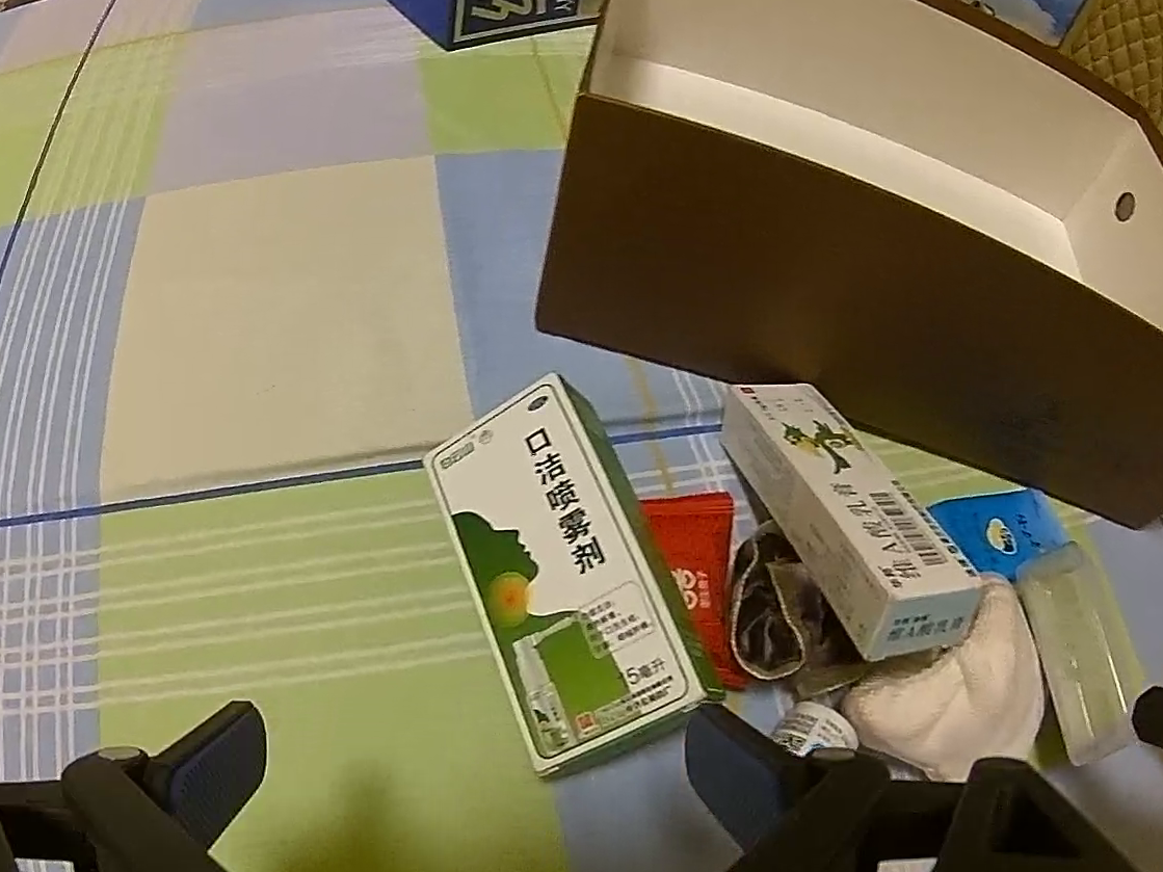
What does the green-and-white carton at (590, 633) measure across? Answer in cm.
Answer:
6 cm
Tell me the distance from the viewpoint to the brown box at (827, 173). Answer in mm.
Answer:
203 mm
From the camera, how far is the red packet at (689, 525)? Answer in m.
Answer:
0.26 m
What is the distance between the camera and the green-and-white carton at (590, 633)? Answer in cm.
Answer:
22 cm
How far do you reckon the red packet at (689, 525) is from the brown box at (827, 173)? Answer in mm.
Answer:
127 mm
